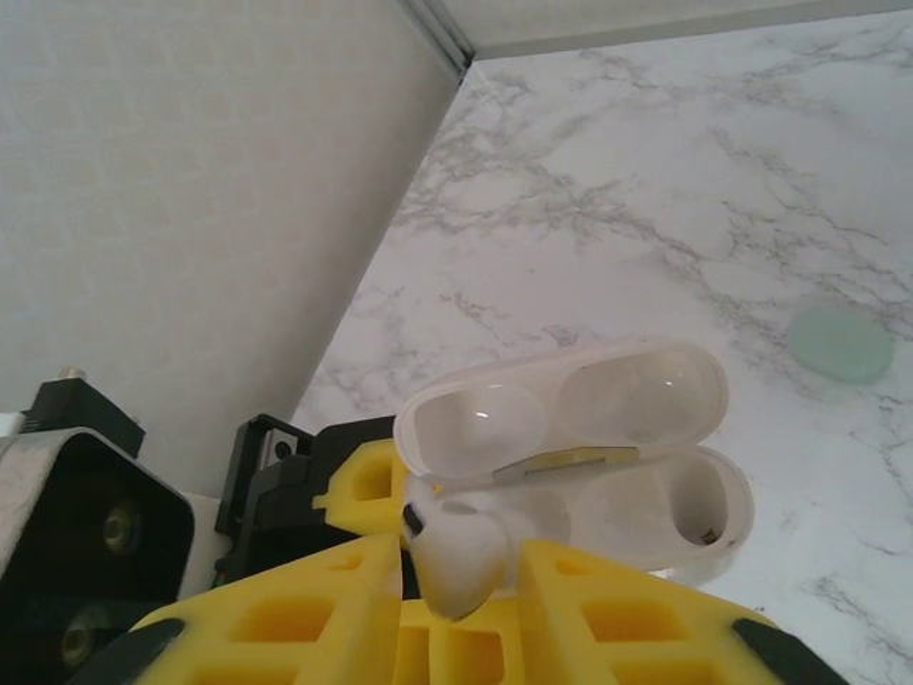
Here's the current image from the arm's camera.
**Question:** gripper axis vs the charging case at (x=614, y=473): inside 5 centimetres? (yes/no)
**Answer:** Yes

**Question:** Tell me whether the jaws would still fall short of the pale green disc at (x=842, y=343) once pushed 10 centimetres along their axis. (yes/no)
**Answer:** Yes

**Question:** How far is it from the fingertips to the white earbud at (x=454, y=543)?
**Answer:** Roughly 0.9 centimetres

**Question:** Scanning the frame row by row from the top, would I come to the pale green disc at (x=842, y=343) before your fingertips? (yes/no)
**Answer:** Yes

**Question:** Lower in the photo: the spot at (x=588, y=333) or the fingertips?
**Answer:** The fingertips

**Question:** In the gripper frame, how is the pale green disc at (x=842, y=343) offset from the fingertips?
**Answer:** Right 26.0 centimetres, then down 9.1 centimetres, then forward 27.7 centimetres

